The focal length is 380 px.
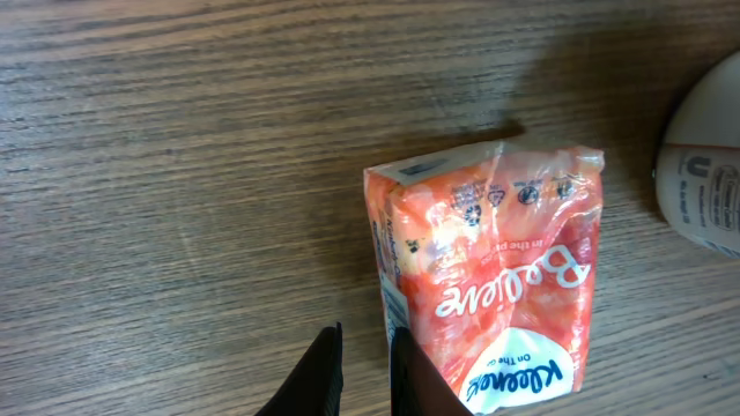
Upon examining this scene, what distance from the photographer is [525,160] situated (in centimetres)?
8.6

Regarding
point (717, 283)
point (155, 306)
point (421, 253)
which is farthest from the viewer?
point (717, 283)

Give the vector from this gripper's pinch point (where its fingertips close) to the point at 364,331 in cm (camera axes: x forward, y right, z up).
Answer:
(2.3, 0.0, -0.4)

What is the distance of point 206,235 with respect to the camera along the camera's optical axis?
98 mm

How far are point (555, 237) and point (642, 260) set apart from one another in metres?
0.076

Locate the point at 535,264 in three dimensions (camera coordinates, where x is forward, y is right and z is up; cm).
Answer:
(9.0, 4.1, -1.4)

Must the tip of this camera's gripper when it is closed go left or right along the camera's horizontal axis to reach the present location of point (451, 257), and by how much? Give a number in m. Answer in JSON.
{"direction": "right", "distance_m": 0.019}

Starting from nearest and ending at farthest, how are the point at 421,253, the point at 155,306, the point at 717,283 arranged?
the point at 421,253 < the point at 155,306 < the point at 717,283

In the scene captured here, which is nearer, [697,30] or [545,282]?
[545,282]

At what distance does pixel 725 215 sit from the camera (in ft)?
0.334

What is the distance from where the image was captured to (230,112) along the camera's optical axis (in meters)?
0.090

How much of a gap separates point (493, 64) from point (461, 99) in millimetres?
13

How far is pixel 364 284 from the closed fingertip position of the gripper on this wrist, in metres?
0.021

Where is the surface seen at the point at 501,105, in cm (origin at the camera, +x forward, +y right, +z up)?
(10.5, 3.8, 2.9)

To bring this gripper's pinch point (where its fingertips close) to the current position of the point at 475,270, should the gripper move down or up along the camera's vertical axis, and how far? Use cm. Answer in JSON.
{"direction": "up", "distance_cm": 2.0}

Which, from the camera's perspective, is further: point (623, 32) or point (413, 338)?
point (623, 32)

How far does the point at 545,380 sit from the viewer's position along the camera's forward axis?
9.5 cm

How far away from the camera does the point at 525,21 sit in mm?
99

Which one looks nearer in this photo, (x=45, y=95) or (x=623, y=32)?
(x=45, y=95)

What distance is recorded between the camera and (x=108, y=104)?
0.084 metres

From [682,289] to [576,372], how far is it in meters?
0.088

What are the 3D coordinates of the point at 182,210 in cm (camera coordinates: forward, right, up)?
(9.4, -4.7, -0.1)

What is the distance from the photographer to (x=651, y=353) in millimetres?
155

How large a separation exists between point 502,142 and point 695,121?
0.199 feet

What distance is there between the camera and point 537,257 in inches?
3.52

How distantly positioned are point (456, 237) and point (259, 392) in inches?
3.21

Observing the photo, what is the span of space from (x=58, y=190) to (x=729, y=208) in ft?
0.559
